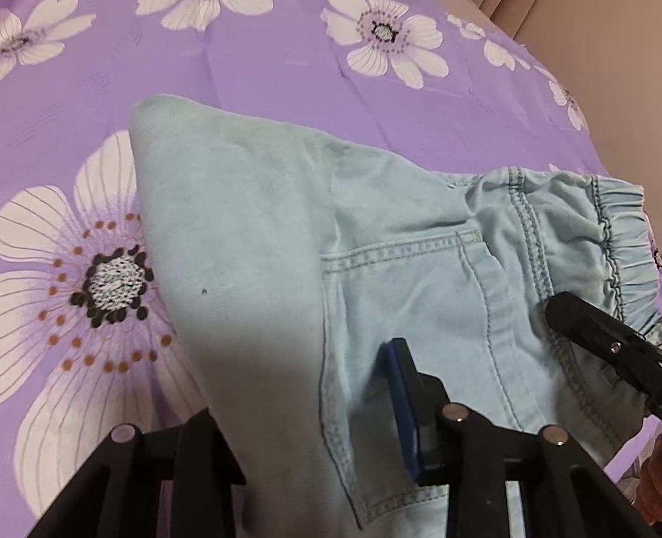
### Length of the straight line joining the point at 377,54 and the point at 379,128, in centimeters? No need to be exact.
Approximately 18 centimeters.

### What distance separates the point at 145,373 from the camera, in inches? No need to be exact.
Maybe 5 inches.

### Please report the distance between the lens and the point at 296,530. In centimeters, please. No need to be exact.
That's 7 centimeters.

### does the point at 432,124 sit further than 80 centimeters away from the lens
No.

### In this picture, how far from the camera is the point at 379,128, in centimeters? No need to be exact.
Estimated at 30 centimeters.

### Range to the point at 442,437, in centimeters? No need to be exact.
Its depth is about 7 centimeters.

